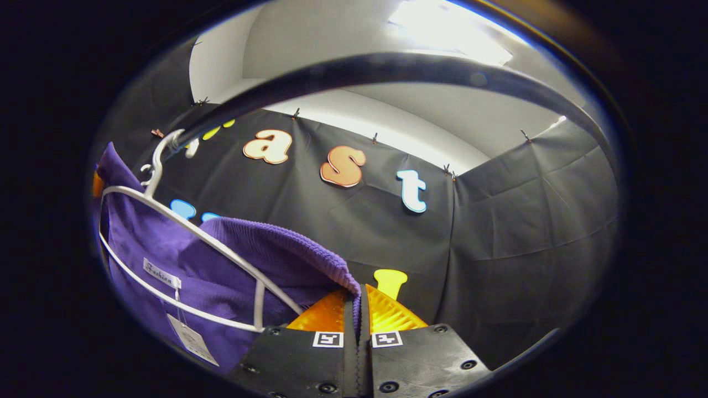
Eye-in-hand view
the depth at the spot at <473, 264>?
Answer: Somewhere near 68.3 cm.
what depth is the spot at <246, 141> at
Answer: Close to 67.7 cm.
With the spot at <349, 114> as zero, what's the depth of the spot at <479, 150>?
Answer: That's about 54.2 cm.
